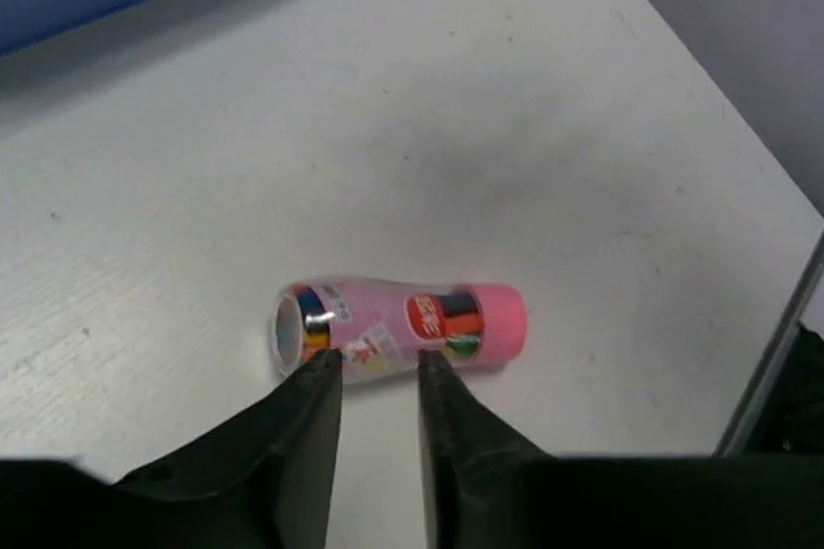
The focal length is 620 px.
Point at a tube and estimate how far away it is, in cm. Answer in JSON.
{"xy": [396, 327], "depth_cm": 27.6}
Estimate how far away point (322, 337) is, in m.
0.258
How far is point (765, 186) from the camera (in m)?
0.538
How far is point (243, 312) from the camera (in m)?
0.290
